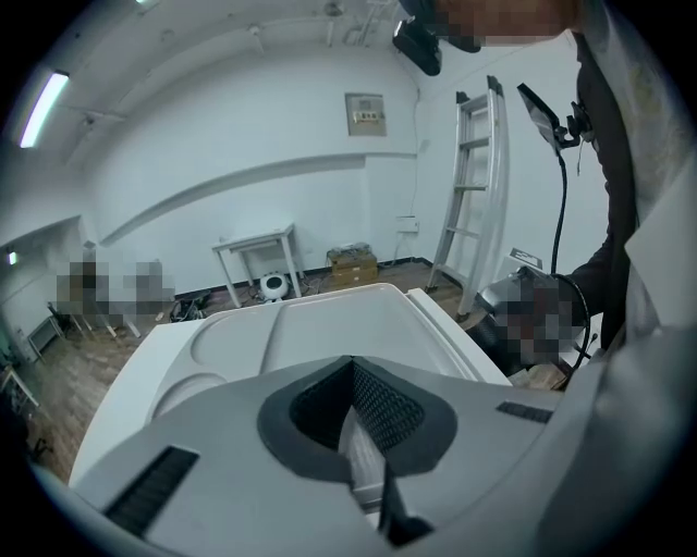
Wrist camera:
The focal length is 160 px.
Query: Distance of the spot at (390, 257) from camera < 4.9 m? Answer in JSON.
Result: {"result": true}
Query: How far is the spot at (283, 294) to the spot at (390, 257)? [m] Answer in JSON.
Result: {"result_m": 1.48}
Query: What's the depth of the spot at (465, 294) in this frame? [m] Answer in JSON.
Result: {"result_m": 1.12}
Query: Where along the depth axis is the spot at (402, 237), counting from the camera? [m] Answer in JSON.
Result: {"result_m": 2.18}
